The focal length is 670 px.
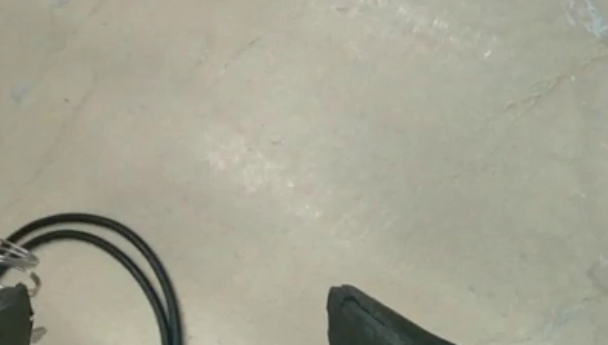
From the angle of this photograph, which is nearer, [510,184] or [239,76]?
[510,184]

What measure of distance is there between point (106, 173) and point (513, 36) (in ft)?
0.747

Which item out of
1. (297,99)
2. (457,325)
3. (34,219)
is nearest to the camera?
(457,325)

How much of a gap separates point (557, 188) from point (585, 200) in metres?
0.012

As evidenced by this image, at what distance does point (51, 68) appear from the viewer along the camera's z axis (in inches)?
16.32

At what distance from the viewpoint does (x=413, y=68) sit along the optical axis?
0.341m

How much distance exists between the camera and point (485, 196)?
1.043 ft

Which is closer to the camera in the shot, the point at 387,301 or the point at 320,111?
the point at 387,301

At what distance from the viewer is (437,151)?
1.078ft

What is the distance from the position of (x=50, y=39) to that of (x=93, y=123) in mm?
75

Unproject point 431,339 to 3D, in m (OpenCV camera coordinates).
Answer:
(0.020, 0.027, 0.112)

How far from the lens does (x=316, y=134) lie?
13.75 inches

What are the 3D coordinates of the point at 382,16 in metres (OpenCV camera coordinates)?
(0.038, -0.080, 0.352)

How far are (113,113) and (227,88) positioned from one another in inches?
2.97

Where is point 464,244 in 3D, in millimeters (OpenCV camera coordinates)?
(70, 32, 316)

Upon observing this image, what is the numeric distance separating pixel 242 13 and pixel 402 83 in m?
0.102

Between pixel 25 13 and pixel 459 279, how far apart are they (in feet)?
1.065

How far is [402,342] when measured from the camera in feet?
0.354

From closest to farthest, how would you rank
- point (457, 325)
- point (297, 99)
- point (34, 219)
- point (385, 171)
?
point (457, 325) → point (385, 171) → point (297, 99) → point (34, 219)

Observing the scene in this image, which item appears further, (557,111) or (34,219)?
(34,219)

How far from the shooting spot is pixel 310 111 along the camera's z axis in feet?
1.158

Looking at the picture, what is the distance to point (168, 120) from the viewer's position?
0.379 metres

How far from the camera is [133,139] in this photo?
38.3 cm
